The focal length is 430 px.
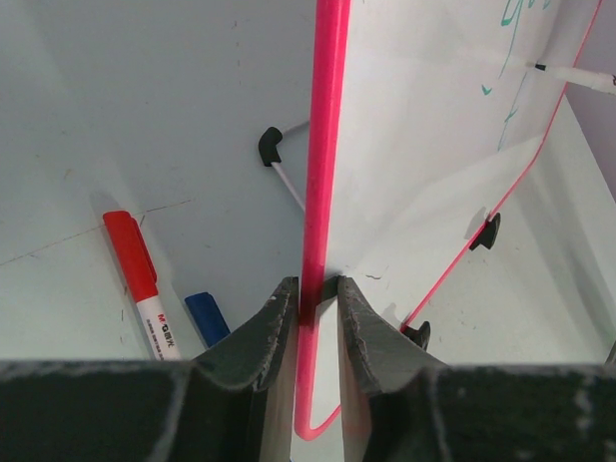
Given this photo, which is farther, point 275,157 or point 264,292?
point 275,157

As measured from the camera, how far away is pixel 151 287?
194 millimetres

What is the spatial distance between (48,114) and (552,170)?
1.874 ft

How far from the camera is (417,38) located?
0.121 m

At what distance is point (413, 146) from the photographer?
15.4 cm

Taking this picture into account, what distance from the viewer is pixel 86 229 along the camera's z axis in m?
0.194

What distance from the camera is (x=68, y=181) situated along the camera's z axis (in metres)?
0.196

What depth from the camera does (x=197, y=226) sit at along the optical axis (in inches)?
8.93

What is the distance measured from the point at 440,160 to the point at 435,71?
0.054 m

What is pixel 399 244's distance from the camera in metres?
0.190

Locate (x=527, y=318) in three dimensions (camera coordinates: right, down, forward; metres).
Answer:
(0.210, 0.084, 0.401)

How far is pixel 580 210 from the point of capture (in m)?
0.574

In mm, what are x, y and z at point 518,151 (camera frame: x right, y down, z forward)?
(174, -66, 348)

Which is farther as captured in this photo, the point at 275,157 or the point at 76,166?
the point at 275,157

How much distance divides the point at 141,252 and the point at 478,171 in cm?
19.7

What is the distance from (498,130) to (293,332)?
0.210 meters

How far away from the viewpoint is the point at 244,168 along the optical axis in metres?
0.257

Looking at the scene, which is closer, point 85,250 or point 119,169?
point 85,250

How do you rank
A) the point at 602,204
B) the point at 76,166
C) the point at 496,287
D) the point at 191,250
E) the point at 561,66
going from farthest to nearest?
the point at 602,204 > the point at 496,287 > the point at 561,66 > the point at 191,250 > the point at 76,166

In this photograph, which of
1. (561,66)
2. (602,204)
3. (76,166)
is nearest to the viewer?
(76,166)

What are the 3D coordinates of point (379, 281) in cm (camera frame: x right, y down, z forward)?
(3.2, 2.2, 18.7)

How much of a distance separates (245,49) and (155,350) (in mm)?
200

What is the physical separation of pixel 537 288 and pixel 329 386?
13.34 inches
